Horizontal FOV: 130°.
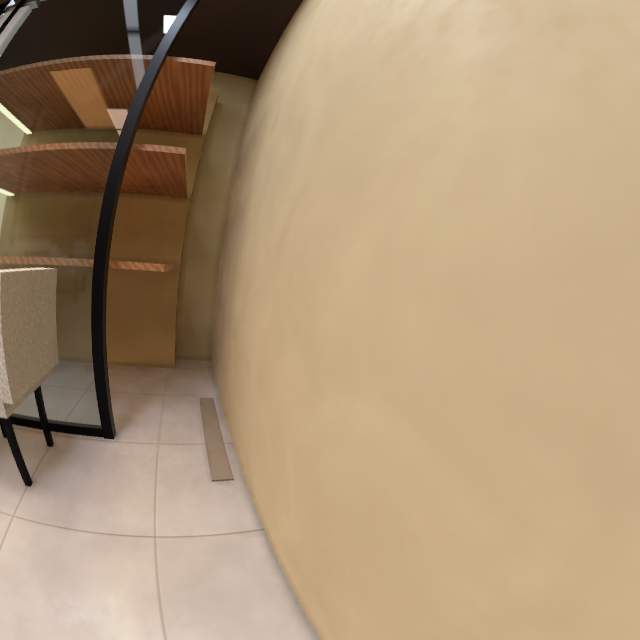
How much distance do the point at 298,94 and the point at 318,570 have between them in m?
1.39

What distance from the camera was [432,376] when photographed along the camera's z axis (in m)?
0.27

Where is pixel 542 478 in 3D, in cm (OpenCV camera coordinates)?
(17.4, 12.4, 14.6)

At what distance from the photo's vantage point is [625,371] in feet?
0.34

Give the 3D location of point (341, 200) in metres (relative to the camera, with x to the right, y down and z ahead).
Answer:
(0.038, -0.211, 0.466)

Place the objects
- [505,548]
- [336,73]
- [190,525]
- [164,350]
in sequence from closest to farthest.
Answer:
[505,548] → [336,73] → [190,525] → [164,350]

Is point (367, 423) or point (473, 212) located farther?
point (367, 423)

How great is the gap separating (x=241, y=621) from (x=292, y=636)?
0.14 m

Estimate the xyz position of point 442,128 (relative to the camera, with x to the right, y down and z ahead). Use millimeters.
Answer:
(144, -225, 255)

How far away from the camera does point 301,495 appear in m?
0.54

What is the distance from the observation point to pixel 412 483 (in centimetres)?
27.4

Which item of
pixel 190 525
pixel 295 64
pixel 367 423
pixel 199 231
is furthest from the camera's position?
pixel 199 231

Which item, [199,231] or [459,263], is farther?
[199,231]

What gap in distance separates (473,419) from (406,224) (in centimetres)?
23.2

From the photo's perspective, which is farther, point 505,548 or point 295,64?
point 295,64

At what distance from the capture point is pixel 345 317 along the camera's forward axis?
0.43 m

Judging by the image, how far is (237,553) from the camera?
0.68m

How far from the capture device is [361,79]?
16.25 inches

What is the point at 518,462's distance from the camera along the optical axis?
0.17 meters

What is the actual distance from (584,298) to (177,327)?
8.913 feet

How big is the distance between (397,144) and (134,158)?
58.19 inches

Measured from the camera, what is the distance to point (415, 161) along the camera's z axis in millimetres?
300

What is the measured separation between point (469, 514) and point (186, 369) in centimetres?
244.0
